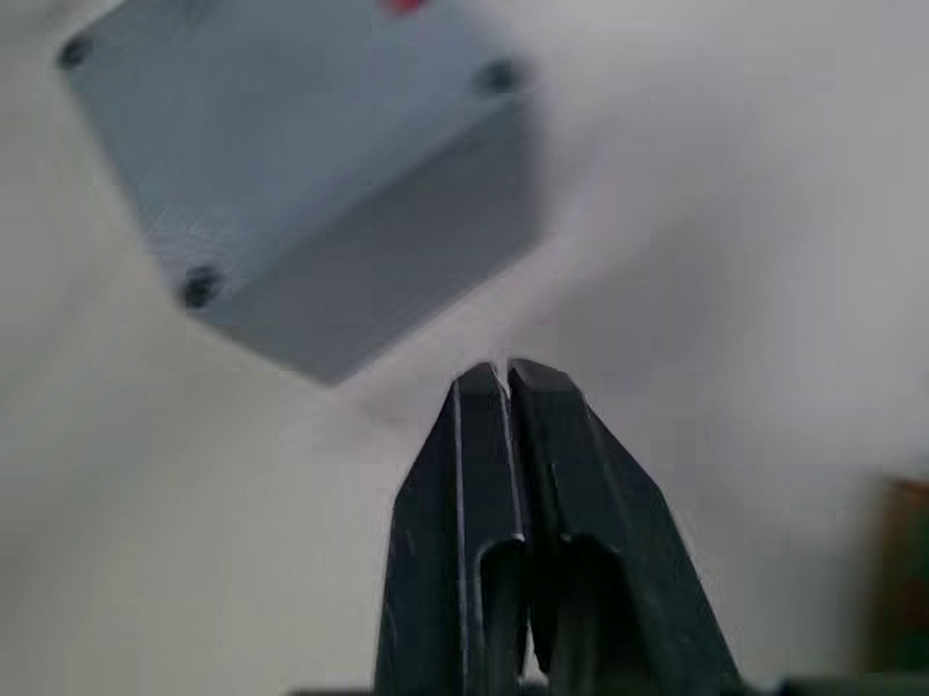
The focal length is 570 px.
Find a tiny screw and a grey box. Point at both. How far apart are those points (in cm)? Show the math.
Tiny screw: at (201, 286), depth ≈ 9.6 cm
Grey box: at (321, 158), depth ≈ 9.8 cm
Difference across the image ≈ 3.0 cm
Depth difference = 9.8 − 9.6 = 0.2 cm
Distance = √(difference across the image² + depth difference²) = √(3.0² + 0.2²) = 3.0 cm
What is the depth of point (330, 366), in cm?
14.0
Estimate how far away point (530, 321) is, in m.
0.150
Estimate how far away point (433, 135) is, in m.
0.099
